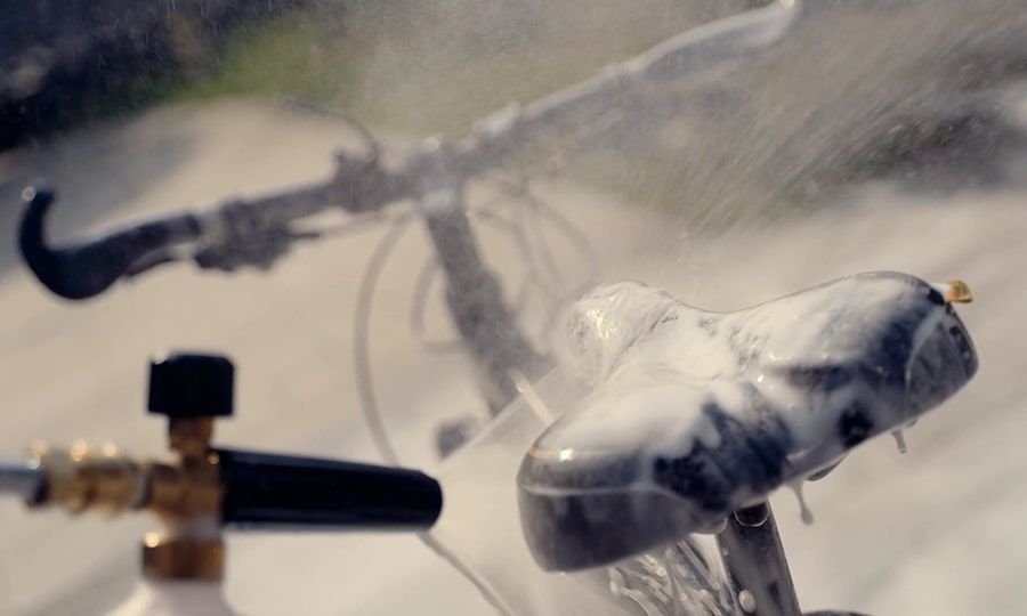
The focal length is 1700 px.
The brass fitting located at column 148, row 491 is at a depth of 68 cm.
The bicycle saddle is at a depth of 73 cm.
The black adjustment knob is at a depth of 69 cm.
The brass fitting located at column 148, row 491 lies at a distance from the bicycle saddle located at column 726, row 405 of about 24 cm.
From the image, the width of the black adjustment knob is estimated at 3 cm.
